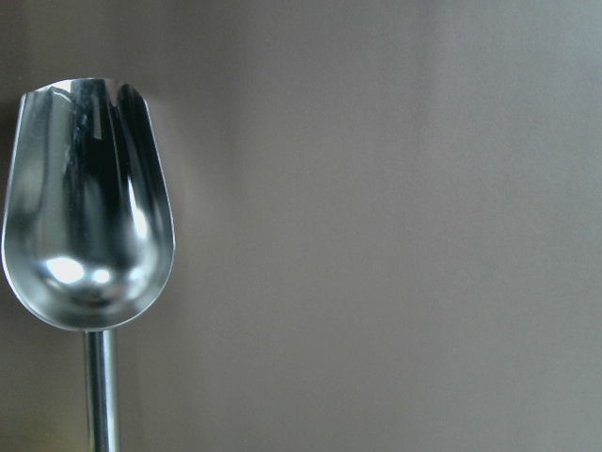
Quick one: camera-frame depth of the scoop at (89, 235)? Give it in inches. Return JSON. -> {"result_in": 10.2}
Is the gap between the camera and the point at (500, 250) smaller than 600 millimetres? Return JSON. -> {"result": true}
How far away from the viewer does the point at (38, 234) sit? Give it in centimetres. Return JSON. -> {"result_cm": 25.2}
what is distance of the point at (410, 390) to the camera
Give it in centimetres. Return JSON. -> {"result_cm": 33.9}
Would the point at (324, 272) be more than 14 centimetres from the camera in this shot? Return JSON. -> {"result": true}
